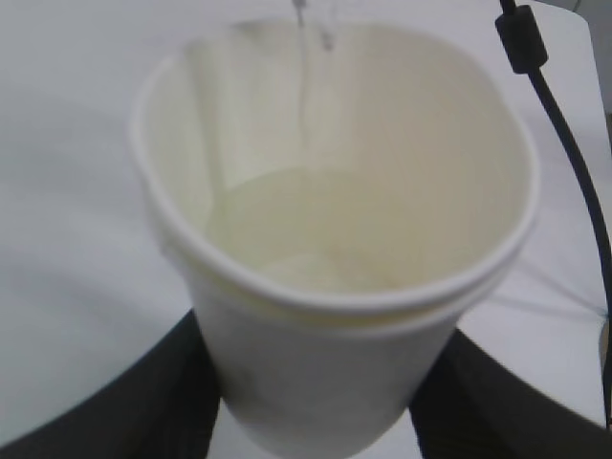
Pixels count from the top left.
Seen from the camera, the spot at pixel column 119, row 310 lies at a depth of 0.222 m.
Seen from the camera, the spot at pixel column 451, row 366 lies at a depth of 0.086 m.
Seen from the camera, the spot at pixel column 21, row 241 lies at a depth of 0.241 m.
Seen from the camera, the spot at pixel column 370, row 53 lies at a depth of 0.105 m.
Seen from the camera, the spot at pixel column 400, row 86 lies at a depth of 0.107 m.
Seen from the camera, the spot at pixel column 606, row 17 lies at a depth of 0.863 m.
